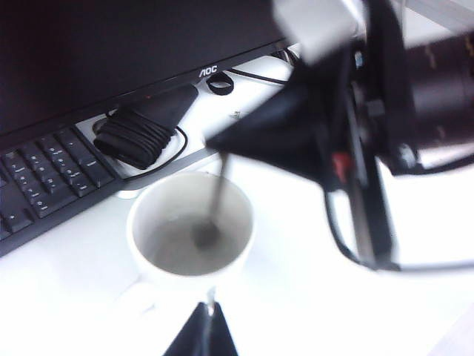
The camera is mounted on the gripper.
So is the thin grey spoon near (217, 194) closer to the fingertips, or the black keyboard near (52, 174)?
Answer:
The thin grey spoon.
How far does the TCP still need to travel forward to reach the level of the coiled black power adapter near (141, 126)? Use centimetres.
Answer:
30.5 centimetres.
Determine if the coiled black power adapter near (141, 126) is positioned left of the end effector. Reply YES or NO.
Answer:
YES.
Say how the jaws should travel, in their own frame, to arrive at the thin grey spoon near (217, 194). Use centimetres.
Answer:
1.2 centimetres to the left / 5.5 centimetres down / 15.3 centimetres forward.
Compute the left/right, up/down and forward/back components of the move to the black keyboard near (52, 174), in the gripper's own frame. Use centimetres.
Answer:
18.6 centimetres to the left / 8.3 centimetres down / 23.5 centimetres forward.
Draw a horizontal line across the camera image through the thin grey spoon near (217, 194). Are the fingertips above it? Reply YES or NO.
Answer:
NO.
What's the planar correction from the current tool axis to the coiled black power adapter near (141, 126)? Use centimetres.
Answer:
11.1 centimetres to the left / 5.7 centimetres down.
